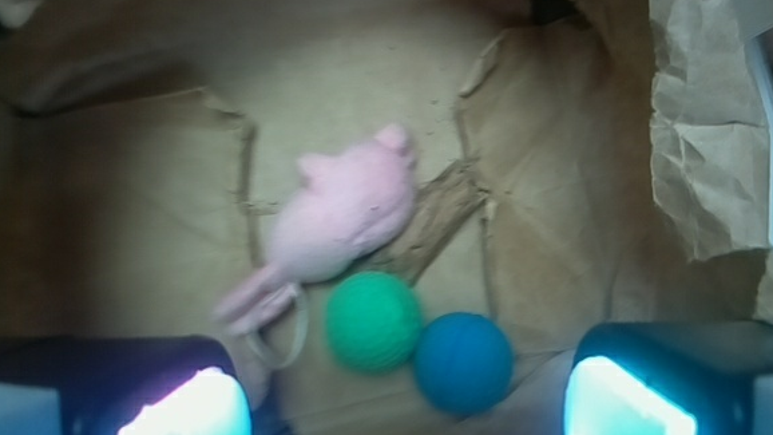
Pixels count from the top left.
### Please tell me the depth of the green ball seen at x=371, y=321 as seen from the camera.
16.5 centimetres

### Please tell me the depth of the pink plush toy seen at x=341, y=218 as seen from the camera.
16.3 centimetres

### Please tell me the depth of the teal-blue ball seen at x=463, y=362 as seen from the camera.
16.4 centimetres

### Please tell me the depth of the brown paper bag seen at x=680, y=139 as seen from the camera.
11.3 centimetres

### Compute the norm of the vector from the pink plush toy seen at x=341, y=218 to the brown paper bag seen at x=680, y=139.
10.9 centimetres

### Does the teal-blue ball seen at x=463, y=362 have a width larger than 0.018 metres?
Yep

